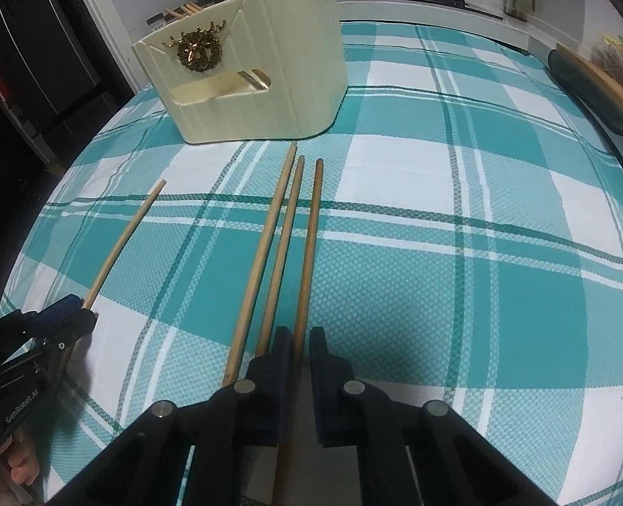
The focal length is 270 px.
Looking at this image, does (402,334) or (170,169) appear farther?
(170,169)

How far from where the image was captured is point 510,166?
0.160m

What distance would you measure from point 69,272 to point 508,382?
1.151ft

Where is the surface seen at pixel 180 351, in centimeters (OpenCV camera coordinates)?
(-7.3, 5.5, 13.0)

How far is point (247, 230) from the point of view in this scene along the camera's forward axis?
166 millimetres

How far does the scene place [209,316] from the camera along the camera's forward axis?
0.457ft

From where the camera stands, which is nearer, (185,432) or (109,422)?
(185,432)

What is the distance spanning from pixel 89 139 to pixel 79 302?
1.153 meters

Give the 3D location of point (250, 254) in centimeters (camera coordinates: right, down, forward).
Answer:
(-3.6, 0.1, 15.6)

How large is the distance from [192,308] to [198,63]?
17.3 cm

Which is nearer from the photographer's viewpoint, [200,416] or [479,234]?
[200,416]

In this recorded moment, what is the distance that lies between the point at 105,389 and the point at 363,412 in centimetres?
16.6

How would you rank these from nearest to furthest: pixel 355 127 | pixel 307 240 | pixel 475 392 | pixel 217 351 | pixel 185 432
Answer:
pixel 185 432
pixel 475 392
pixel 217 351
pixel 307 240
pixel 355 127

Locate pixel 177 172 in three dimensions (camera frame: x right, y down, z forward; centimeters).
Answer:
(-12.1, -7.5, 21.6)

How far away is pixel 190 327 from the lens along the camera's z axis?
13.7 centimetres

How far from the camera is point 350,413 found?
7.0 cm

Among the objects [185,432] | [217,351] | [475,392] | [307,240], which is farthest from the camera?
[307,240]

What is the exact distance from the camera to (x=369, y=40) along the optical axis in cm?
33.5

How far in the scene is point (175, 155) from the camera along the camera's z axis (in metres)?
0.234

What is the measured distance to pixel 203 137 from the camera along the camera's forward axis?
0.223m

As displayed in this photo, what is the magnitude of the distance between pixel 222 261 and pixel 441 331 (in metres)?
0.129

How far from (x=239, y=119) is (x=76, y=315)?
20.0 centimetres

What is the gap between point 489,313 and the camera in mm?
114
